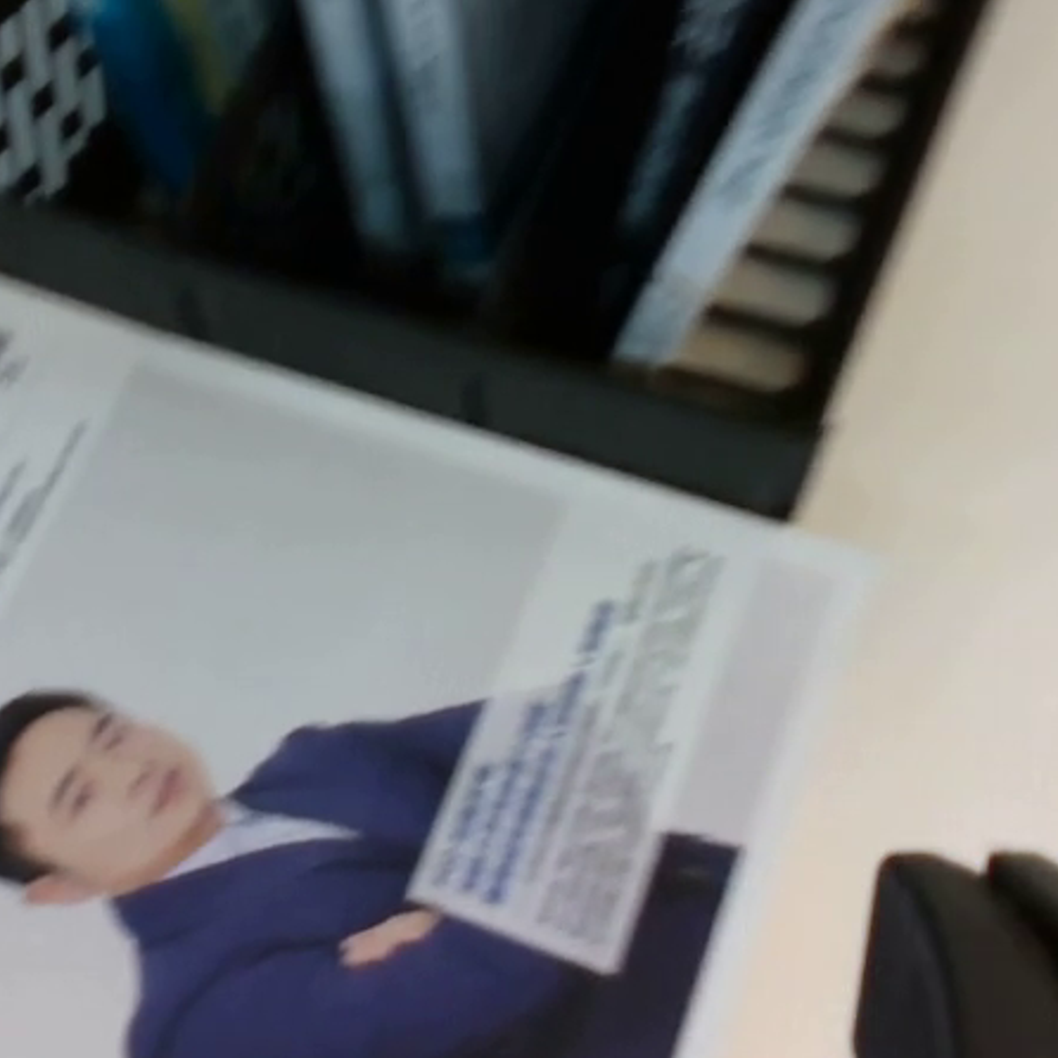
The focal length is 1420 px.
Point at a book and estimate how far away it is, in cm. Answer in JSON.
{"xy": [836, 22], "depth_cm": 24.7}
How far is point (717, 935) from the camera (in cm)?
32.9
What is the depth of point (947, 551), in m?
0.410
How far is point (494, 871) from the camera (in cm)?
33.9
